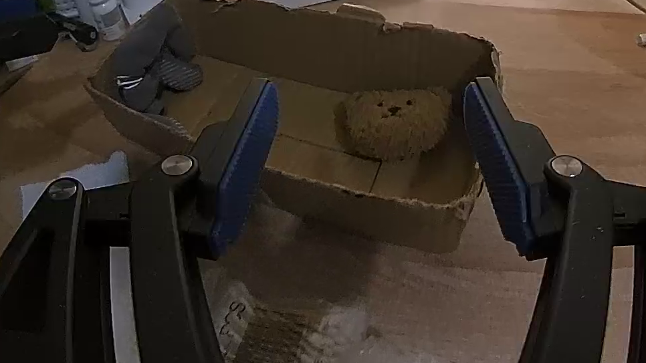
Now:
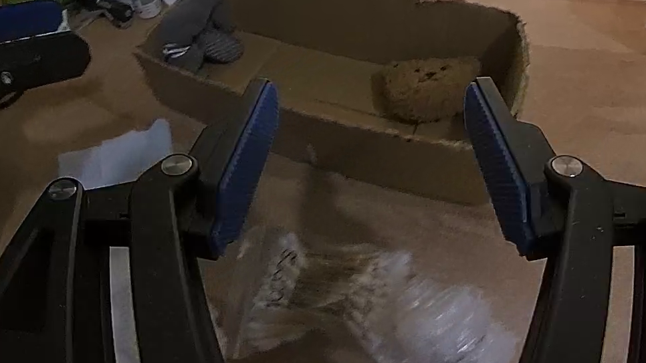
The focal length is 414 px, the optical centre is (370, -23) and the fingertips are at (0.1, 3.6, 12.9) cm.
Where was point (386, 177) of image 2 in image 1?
[345, 221]
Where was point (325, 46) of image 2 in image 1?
[287, 73]
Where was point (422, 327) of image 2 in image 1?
out of view
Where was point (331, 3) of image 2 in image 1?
[291, 28]
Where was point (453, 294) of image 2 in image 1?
out of view
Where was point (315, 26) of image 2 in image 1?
[275, 52]
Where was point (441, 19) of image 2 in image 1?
[409, 46]
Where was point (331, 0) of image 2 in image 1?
[290, 25]
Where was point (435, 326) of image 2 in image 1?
out of view
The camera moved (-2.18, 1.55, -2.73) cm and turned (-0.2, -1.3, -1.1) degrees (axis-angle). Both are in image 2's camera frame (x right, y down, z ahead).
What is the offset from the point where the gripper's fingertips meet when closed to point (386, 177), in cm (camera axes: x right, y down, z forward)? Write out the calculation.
Same point in image 1: (345, 221)
Lens distortion: too large to triangulate
Estimated depth ≈ 22.7 cm
Right of the camera ≈ 0.9 cm
Down from the camera ≈ 12.0 cm
From the fingertips = (right, down, depth) - fingertips = (0.9, 12.0, 22.7) - (0.1, 3.6, 12.9) = (0.8, 8.4, 9.8) cm
Would closing now pinch that exact spot? no
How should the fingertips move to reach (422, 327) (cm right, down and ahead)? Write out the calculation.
Same point in image 1: out of view, so can't triangulate
Estimated depth ≈ 12.1 cm
Right of the camera ≈ 2.1 cm
Down from the camera ≈ 14.1 cm
From the fingertips = (right, down, depth) - fingertips = (2.1, 14.1, 12.1) - (0.1, 3.6, 12.9) = (2.0, 10.5, -0.8) cm
Would closing now pinch that exact spot? no
